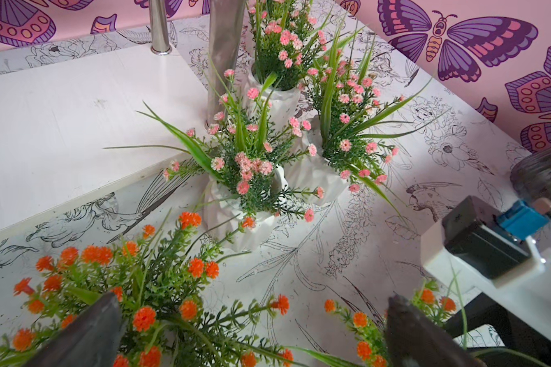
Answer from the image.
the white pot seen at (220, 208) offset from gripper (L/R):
left 1.4 inches
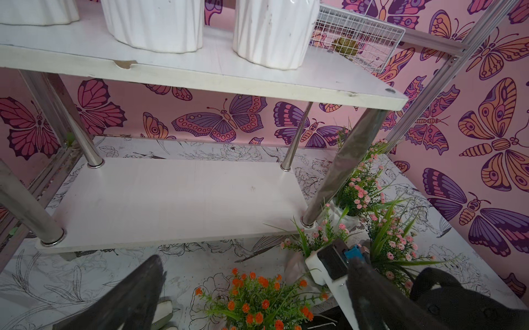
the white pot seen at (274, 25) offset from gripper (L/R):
right 0.7 inches
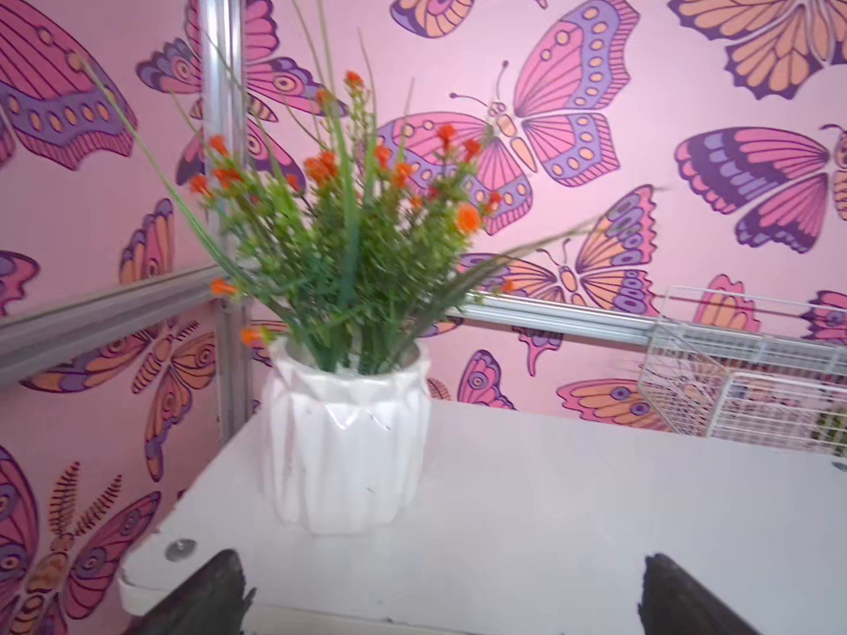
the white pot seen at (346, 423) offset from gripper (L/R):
left 1.7 inches
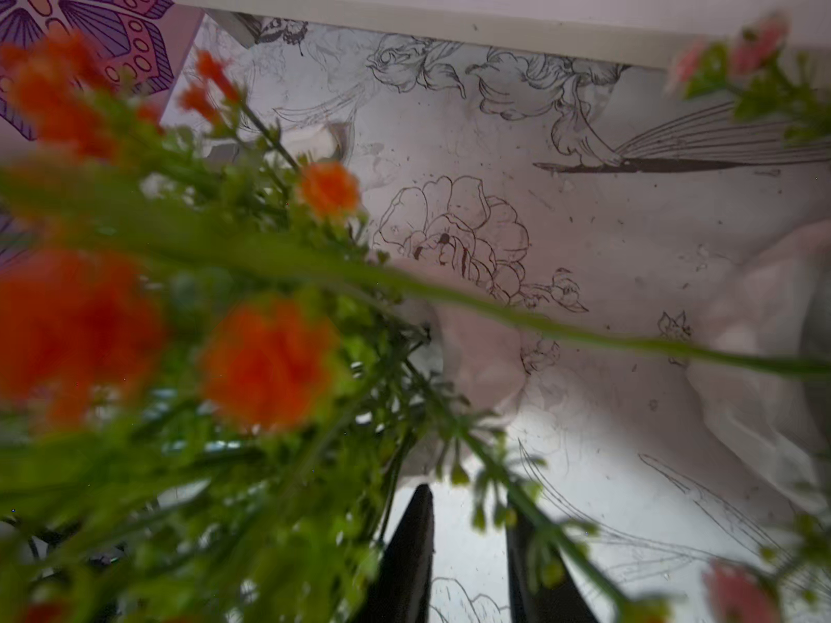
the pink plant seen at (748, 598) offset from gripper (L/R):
right 4.4 inches
